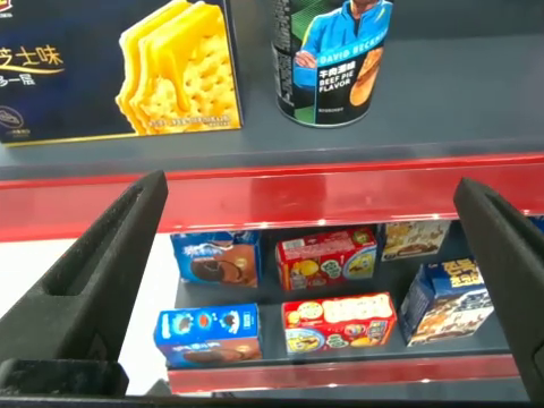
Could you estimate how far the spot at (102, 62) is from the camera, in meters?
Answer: about 0.233 m
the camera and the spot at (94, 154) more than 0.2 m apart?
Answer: yes
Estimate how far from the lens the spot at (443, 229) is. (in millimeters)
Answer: about 629 mm
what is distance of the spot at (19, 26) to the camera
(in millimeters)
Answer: about 214 mm
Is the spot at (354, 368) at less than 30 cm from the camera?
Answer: no
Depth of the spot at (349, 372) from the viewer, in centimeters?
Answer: about 57.0 cm
